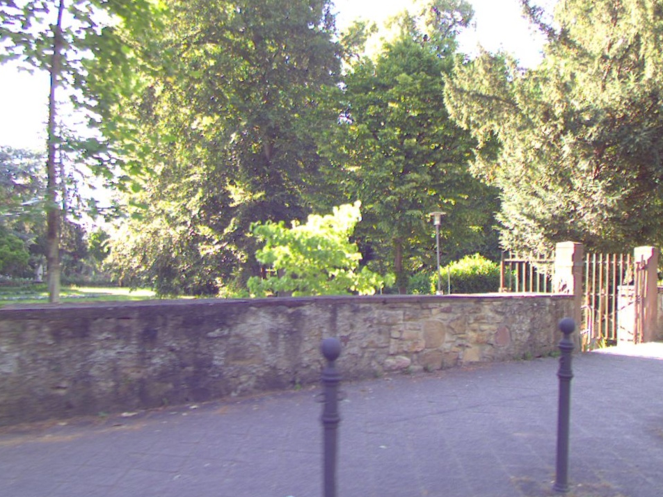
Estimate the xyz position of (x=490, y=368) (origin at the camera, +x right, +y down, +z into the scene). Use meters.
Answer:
(1.89, 1.39, 8.42)

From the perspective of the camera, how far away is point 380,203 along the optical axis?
24265mm

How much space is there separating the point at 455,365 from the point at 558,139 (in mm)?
6778

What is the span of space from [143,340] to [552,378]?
15.4 feet

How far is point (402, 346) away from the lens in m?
8.05

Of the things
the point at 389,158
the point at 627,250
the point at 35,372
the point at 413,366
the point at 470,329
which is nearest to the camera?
the point at 35,372

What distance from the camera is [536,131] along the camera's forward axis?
14.0 m

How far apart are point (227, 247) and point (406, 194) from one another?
7.33m

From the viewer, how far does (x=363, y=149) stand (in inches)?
992

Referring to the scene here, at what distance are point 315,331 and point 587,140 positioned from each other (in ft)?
27.2

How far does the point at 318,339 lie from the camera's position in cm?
718

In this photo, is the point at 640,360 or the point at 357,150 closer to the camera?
the point at 640,360

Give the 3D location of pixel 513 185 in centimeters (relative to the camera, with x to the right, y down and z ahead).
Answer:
(409, -135, 1600)

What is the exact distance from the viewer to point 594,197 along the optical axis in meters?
14.2

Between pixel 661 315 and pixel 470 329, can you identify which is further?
pixel 661 315

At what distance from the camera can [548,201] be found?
549 inches

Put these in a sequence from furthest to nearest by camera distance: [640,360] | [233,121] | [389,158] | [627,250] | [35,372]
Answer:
[233,121]
[389,158]
[627,250]
[640,360]
[35,372]

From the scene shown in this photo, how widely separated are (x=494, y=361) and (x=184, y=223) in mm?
21315

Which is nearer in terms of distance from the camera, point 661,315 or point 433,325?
point 433,325

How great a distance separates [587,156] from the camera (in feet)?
44.2

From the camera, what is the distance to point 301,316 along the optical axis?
7003 millimetres

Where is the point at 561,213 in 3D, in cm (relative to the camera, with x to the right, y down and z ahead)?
(457, -67, 1418)

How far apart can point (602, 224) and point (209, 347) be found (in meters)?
10.5
